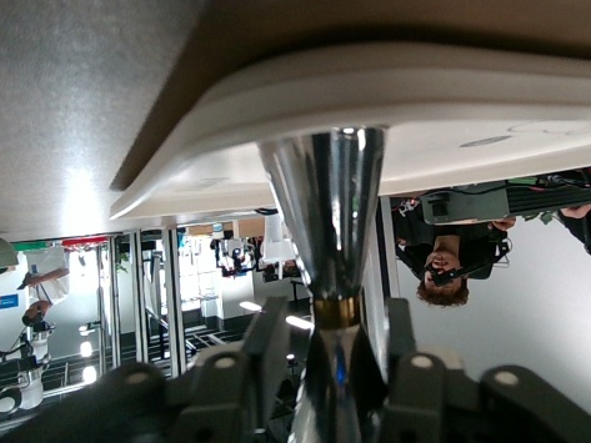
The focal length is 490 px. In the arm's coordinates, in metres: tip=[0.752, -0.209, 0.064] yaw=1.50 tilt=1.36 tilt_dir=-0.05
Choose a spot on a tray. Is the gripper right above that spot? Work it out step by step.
Tray: at (485, 99)
Going straight down, the gripper lands at: (312, 150)
Error right in the image: about 0.037 m
Error up in the image: about 0.096 m
Image right, in the arm's axes = (cos(yaw), sin(yaw)) = (cos(1.50), sin(1.50)) = (0.071, 0.997)
Image up, in the arm's axes = (-sin(yaw), cos(yaw)) = (-0.997, 0.071)
Move = error right * image right + error up * image up = 0.037 * (0.071, 0.997) + 0.096 * (-0.997, 0.071) = (-0.093, 0.044) m
Target = tip + move = (0.752, -0.209) + (-0.093, 0.044) = (0.659, -0.165) m
Length of the move = sqrt((-0.093)^2 + 0.044^2) = 0.103 m
Lined up (within 0.02 m)? 0.103 >= 0.02, so no
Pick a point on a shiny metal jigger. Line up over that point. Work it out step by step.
Shiny metal jigger: at (324, 181)
Going straight down, the gripper lands at: (312, 150)
Error right in the image: about 0.009 m
Error up in the image: about 0.070 m (as if seen from straight overhead; perspective puts the point's pixel below the landing spot)
Image right, in the arm's axes = (cos(yaw), sin(yaw)) = (cos(1.50), sin(1.50)) = (0.071, 0.997)
Image up, in the arm's axes = (-sin(yaw), cos(yaw)) = (-0.997, 0.071)
Move = error right * image right + error up * image up = 0.009 * (0.071, 0.997) + 0.070 * (-0.997, 0.071) = (-0.069, 0.014) m
Target = tip + move = (0.752, -0.209) + (-0.069, 0.014) = (0.683, -0.195) m
Length of the move = sqrt((-0.069)^2 + 0.014^2) = 0.070 m
Lined up to begin with (within 0.02 m)? 0.070 >= 0.02, so no
